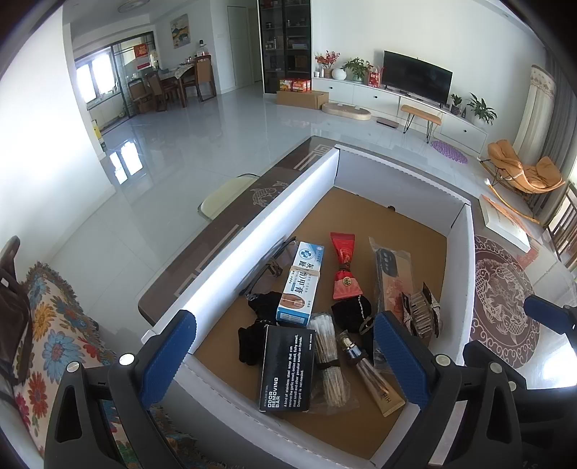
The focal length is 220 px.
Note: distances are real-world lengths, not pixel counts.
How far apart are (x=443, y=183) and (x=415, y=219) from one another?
0.271 m

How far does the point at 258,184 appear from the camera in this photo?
503 millimetres

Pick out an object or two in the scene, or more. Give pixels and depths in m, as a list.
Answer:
- red pouch [343, 267]: 0.323 m
- blue-and-white carton [301, 283]: 0.287 m
- black soap box [287, 368]: 0.214 m
- shallow white box [289, 202]: 0.324 m

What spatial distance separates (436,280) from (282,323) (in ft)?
0.908

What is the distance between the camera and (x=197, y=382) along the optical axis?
6.53 inches

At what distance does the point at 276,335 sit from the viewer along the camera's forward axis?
0.226 m

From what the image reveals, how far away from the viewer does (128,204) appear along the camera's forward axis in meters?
1.393

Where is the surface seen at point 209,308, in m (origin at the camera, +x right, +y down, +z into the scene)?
(-0.089, 0.070, 0.259)

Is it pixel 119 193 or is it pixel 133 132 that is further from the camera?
pixel 133 132

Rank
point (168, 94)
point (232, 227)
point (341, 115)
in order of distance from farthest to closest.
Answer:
point (168, 94) > point (341, 115) > point (232, 227)

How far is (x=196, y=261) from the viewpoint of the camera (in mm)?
372

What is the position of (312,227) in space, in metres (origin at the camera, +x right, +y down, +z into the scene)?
(0.054, -0.044, 0.399)

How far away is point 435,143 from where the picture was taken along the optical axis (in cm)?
190.4

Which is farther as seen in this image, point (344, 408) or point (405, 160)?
point (405, 160)

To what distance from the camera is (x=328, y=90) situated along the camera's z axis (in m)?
2.335

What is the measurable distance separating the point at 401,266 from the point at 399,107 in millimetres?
2752

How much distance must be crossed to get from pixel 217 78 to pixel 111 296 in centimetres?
400.8

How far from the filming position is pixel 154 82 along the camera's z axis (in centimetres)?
274.0
